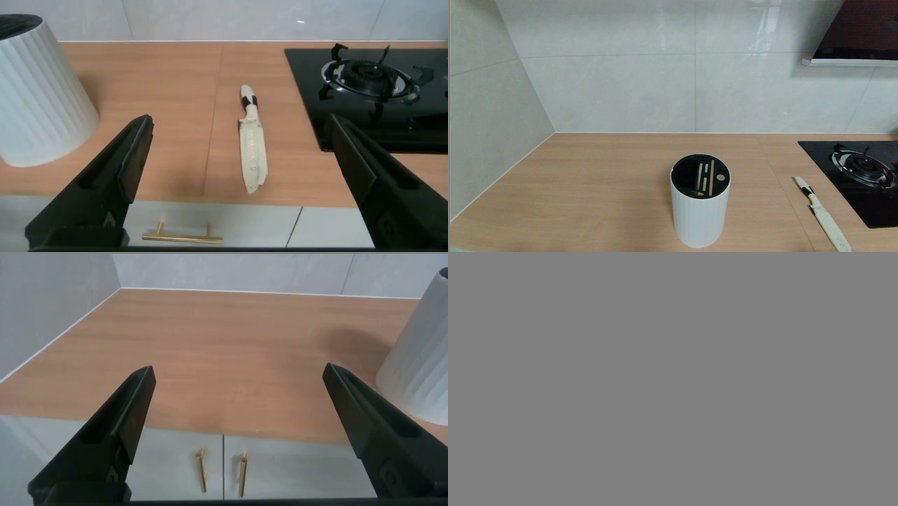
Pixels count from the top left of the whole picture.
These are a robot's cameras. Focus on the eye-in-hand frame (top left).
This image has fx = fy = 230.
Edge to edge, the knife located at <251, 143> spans 1.7 in.
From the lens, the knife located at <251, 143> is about 15.3 in away.
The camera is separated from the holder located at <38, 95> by 12.8 in.
